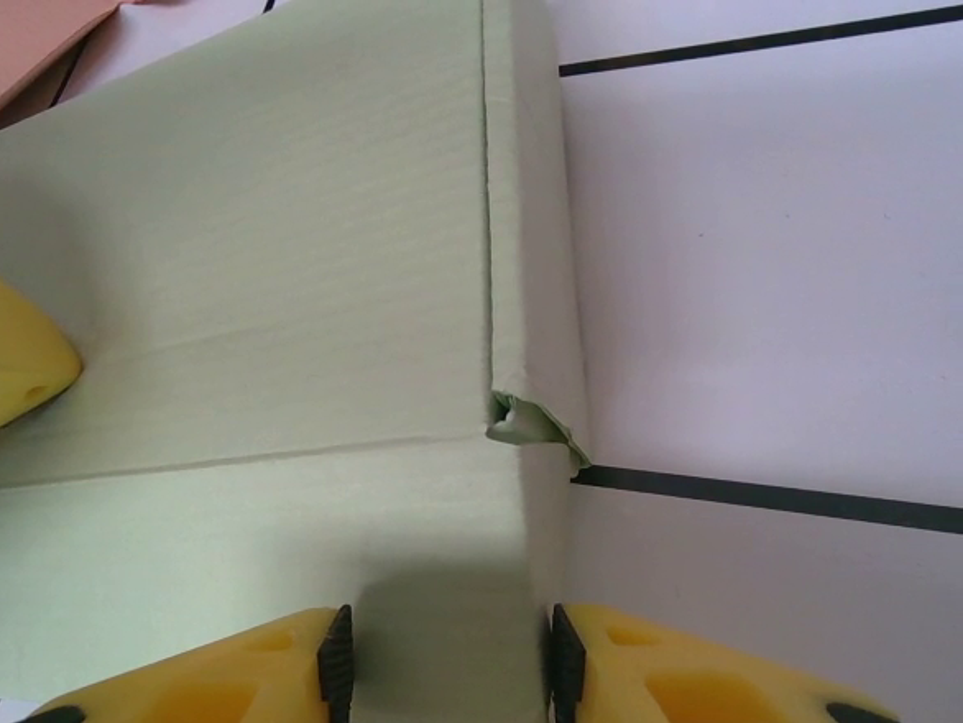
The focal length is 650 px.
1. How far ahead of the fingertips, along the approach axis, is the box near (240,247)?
Around 2.2 in to go.
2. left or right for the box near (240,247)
Left!
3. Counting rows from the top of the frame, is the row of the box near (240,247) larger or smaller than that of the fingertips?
The row number is smaller for the box near (240,247).
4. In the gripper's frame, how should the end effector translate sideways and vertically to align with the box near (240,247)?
Shift 1.6 in left and 1.7 in up.
